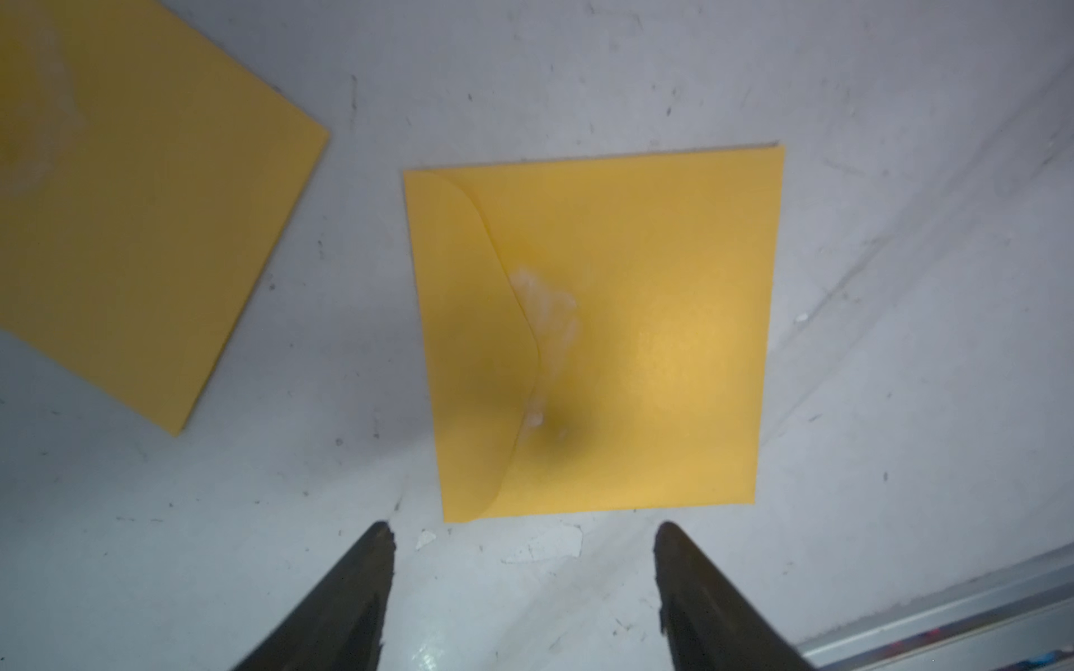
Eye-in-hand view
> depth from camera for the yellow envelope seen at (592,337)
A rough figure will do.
0.12 metres.
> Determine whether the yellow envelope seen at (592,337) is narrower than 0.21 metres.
Yes.
